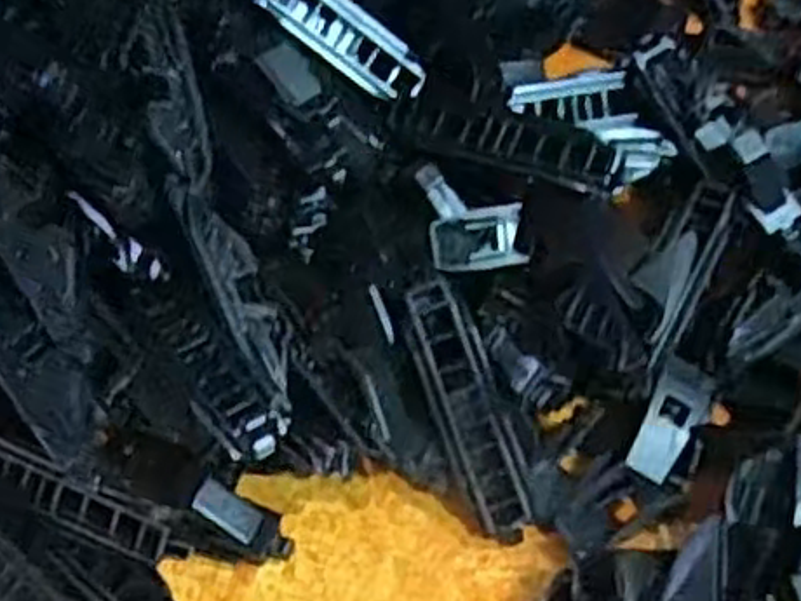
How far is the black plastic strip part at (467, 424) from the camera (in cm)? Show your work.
Edge pixels: (419, 283), (517, 538)
Physical span ~ 7.9 cm
Span in the image = sqrt((517 - 419)**2 + (538 - 283)**2) = 273 px
Focal length ~ 1140 px
Depth = focal length * physical span / span in the image = 1140 * 7.9 / 273 = 33.0 cm
